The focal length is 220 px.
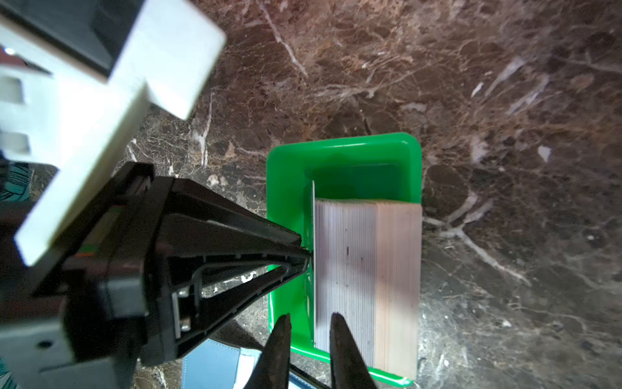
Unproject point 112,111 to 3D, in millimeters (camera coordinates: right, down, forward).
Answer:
(-58, -25, 64)

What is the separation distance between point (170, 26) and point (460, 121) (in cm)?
15.5

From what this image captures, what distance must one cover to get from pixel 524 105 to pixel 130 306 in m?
0.206

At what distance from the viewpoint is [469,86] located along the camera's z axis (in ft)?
0.441

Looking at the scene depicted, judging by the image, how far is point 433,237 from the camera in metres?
0.147

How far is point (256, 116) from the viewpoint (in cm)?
20.0

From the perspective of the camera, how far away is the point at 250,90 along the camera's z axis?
0.202 metres

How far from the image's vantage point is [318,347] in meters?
0.132

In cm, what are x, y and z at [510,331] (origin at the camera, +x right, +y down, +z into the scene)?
(12.3, 7.4, 13.2)

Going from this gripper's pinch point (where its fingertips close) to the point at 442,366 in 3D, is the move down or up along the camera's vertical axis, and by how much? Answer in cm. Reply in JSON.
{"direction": "down", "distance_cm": 5.4}

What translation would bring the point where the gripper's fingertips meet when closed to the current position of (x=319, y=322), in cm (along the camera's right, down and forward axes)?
(0.7, 1.7, 3.6)

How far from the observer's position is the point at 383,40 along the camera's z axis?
15.3 cm

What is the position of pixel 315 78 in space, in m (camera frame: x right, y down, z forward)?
(0.005, -0.093, 0.175)

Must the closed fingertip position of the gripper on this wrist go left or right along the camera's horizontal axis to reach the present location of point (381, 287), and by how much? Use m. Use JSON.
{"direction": "right", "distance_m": 0.039}

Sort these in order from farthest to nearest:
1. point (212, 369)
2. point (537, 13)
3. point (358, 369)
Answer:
point (212, 369) > point (537, 13) > point (358, 369)

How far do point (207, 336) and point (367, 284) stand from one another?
8.5 centimetres

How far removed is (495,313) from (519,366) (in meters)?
0.031

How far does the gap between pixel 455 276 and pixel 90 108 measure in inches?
7.54

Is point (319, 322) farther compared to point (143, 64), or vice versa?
point (319, 322)

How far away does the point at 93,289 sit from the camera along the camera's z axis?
63 mm

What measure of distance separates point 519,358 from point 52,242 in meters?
0.233

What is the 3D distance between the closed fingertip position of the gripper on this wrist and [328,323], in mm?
39

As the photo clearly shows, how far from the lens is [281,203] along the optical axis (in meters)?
0.161

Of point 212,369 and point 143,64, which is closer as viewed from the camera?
point 143,64

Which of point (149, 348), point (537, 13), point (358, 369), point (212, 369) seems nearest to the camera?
point (358, 369)

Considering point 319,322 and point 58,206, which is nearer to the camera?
point 58,206

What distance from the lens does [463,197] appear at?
0.139m
